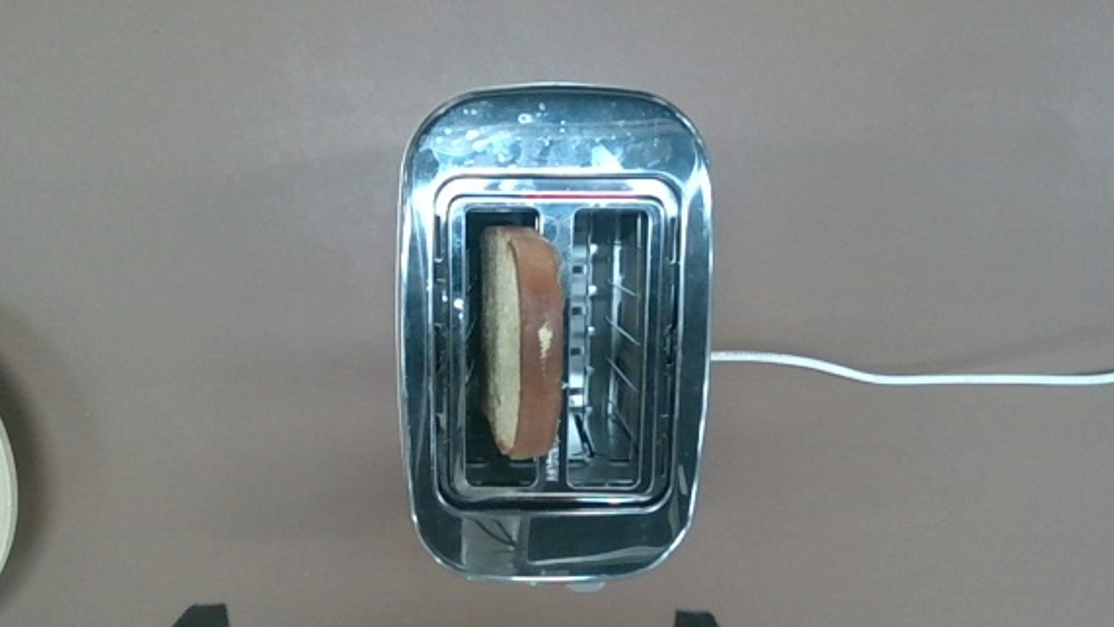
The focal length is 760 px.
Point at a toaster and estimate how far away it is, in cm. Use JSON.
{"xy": [593, 166], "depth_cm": 35.5}
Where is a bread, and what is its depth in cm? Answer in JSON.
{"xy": [524, 296], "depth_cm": 31.5}
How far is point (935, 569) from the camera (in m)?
0.585
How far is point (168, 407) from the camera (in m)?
0.560
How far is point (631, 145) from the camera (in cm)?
35.4
